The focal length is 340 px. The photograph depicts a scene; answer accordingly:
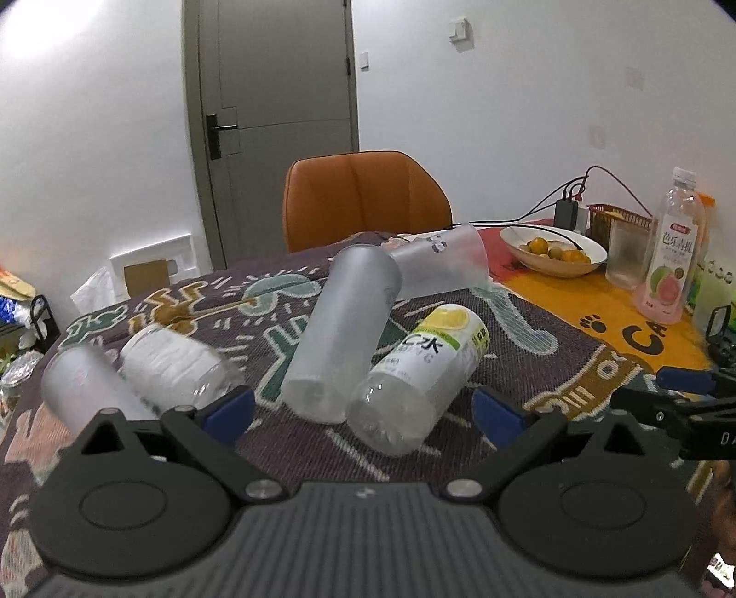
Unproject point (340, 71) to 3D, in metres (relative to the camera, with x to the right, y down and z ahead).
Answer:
(-0.129, -1.236, 1.478)

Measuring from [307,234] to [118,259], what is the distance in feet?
3.99

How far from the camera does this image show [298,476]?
214 millimetres

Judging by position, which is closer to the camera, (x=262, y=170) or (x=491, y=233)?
(x=491, y=233)

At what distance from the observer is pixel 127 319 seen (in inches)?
16.22

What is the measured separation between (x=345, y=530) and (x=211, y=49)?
1.81 metres

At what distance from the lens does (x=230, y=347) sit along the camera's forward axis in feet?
1.15

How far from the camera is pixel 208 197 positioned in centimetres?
147.1

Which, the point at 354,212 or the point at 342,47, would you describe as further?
the point at 342,47

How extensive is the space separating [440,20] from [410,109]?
424mm

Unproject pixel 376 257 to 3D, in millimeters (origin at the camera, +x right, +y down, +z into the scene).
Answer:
(12, -52, 351)

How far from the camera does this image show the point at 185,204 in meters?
1.43

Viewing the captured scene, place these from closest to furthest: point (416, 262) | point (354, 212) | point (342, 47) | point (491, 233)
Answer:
point (416, 262) < point (491, 233) < point (354, 212) < point (342, 47)

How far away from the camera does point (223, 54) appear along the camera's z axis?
3.882 feet

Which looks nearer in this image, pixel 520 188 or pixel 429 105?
pixel 520 188

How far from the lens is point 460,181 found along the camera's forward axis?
1146 millimetres

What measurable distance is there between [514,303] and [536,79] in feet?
2.57

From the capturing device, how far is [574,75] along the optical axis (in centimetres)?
60.1

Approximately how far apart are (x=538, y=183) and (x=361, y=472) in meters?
0.94

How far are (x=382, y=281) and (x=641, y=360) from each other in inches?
12.44

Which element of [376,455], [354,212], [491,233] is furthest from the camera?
[354,212]

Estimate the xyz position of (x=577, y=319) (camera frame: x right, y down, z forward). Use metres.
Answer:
(0.274, 0.016, 0.379)

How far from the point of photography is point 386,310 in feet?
1.09
